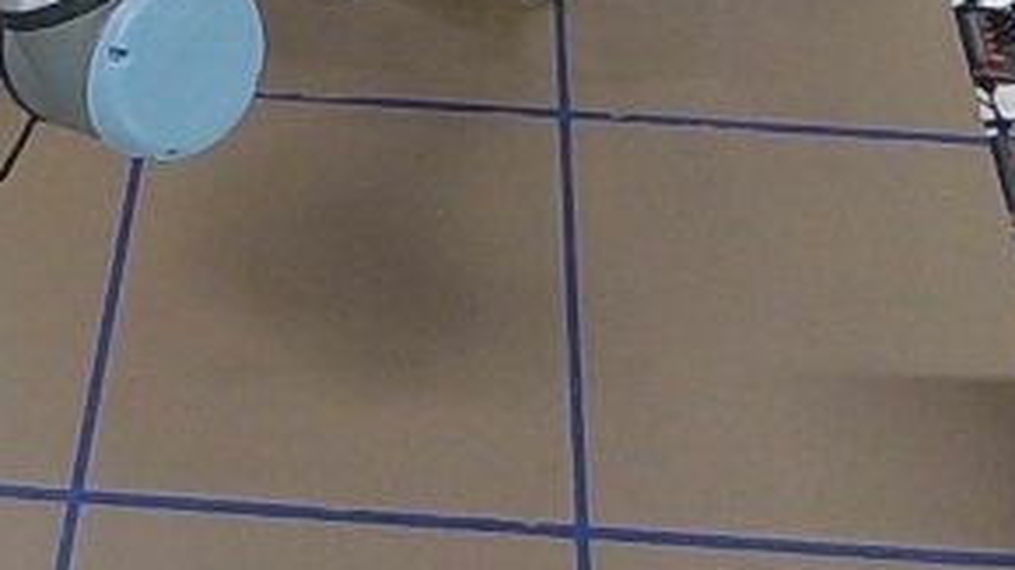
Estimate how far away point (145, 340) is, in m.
1.096
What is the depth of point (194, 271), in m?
1.135
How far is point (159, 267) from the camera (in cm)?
113.8
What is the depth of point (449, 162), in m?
1.201
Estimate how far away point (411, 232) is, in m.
1.159
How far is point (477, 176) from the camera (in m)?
1.192
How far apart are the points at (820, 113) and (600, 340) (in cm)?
33.8
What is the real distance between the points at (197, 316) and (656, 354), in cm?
39.0
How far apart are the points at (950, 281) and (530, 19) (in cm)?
45.3
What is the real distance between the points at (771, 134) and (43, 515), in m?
0.740
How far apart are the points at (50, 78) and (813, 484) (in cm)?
68.9
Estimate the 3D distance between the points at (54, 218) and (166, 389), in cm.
20.0
